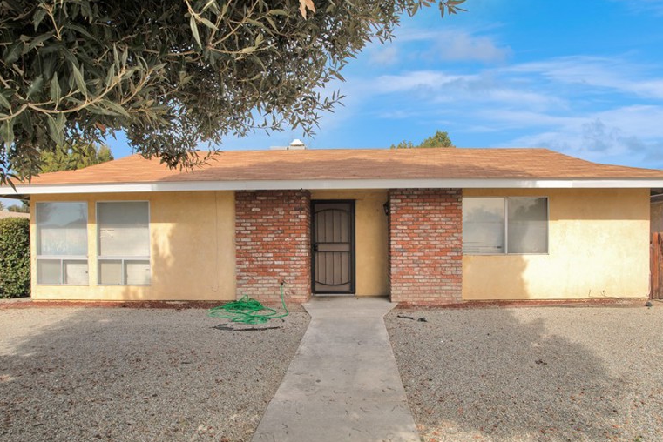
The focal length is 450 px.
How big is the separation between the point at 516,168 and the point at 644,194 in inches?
108

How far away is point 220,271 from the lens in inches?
391

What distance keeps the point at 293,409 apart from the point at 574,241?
8120 mm

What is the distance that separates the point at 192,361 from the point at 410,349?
2934 mm

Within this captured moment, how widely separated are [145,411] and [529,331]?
5.84m

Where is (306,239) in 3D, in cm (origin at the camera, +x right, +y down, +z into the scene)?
(-55, 42, 967)

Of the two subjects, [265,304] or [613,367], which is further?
[265,304]

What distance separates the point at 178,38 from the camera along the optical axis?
220 cm

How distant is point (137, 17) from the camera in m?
1.98

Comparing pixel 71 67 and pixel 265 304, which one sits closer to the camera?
pixel 71 67

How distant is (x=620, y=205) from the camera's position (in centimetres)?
982

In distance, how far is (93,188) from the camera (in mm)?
9503

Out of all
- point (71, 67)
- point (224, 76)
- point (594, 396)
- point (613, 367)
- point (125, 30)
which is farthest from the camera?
point (613, 367)

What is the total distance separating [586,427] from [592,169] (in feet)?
25.3

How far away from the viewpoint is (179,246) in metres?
10.0

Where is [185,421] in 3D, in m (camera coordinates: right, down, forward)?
(-1.31, 1.79, 3.93)

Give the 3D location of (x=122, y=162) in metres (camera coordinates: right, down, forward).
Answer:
(-5.66, -1.58, 12.12)

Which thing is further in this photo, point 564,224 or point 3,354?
point 564,224

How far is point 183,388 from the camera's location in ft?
15.5

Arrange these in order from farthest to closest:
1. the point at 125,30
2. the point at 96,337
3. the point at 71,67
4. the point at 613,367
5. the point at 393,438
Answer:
1. the point at 96,337
2. the point at 613,367
3. the point at 393,438
4. the point at 125,30
5. the point at 71,67

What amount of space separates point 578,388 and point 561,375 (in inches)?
16.1

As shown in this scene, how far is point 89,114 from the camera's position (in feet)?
6.63

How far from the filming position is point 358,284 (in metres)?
10.4
